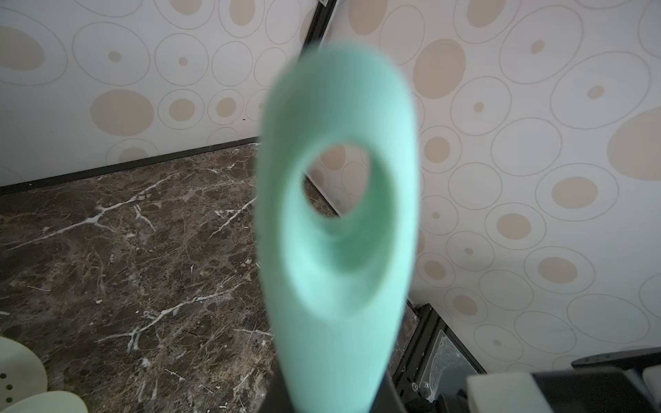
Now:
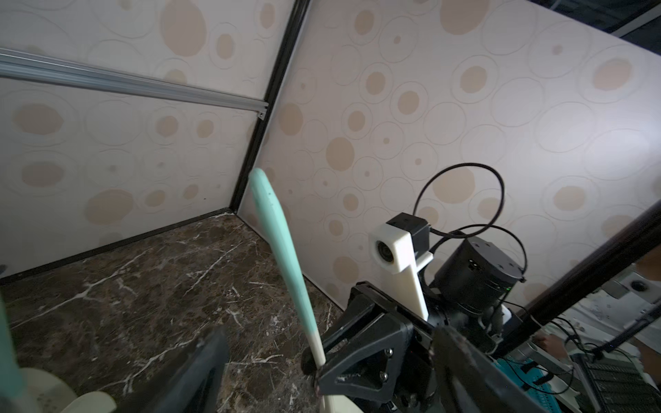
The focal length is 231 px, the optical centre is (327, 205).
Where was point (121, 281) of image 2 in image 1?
[139, 209]
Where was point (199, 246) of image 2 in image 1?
[233, 178]
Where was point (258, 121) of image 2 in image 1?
[319, 7]
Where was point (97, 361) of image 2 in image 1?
[102, 305]
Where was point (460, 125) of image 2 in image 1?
out of view
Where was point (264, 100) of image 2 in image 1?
out of view
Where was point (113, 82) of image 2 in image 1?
out of view
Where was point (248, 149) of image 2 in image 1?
[301, 56]
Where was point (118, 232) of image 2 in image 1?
[141, 148]
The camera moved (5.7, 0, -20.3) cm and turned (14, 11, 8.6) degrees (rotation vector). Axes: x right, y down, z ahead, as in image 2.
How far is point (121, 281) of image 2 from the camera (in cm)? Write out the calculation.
Match in image 1: (139, 209)
Lens distortion: small
With the camera's turn undone = (139, 209) rotated by (-14, -11, -8.6) degrees = (44, 315)
Disparity in x = 44 − 121 = -77 px
Pixels from centre = 44 − 327 = -283 px
Depth = (focal length × move right − pixels from centre × move ahead) ÷ disparity = (231 × 5.7 − (-283) × (-20.3)) ÷ (-77) = (1316.7 − 5744.9) ÷ (-77) = -4428.2 ÷ (-77) = 57.5 cm
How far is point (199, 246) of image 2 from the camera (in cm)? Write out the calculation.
Match in image 1: (233, 178)
Lens distortion: small
With the camera's turn undone = (233, 178) rotated by (-14, -11, -8.6) degrees = (176, 255)
Disparity in x = 176 − 199 = -23 px
Pixels from centre = 176 − 327 = -151 px
Depth = (focal length × move right − pixels from centre × move ahead) ÷ disparity = (231 × 5.7 − (-151) × (-20.3)) ÷ (-23) = (1316.7 − 3065.3) ÷ (-23) = -1748.6 ÷ (-23) = 76.0 cm
